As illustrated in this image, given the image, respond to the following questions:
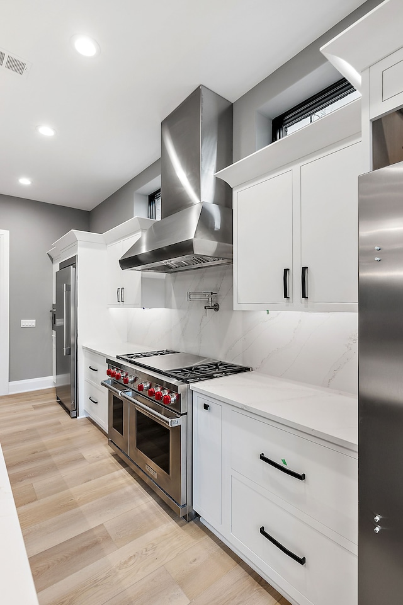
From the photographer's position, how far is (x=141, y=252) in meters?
2.75

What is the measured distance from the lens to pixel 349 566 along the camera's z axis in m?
1.23

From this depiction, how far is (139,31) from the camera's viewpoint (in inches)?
75.9

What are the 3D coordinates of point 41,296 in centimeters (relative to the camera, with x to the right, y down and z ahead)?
(-247, -9, 509)

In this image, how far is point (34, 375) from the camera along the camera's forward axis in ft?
16.4

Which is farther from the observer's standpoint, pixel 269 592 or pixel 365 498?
pixel 269 592

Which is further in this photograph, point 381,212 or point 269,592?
point 269,592

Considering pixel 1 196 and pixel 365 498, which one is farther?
pixel 1 196

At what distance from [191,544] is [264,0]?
2969 mm

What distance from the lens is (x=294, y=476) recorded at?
55.1 inches

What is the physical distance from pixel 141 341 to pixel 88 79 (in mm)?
2618

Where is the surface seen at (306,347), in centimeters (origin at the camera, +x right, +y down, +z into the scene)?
(66, 28, 206)

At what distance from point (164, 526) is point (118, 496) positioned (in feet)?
1.56

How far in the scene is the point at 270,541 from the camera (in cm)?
152

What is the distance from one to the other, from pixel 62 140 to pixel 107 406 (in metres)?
2.59

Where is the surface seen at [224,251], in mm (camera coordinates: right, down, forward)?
(159, -355, 2277)

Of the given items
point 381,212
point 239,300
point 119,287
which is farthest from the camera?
point 119,287

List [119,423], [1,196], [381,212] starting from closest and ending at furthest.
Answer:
[381,212] → [119,423] → [1,196]

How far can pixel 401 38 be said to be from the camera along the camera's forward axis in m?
1.09

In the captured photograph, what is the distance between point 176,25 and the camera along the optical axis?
1.88 metres

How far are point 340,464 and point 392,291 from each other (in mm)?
726

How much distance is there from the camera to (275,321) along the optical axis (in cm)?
227

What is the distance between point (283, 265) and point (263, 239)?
0.73 ft
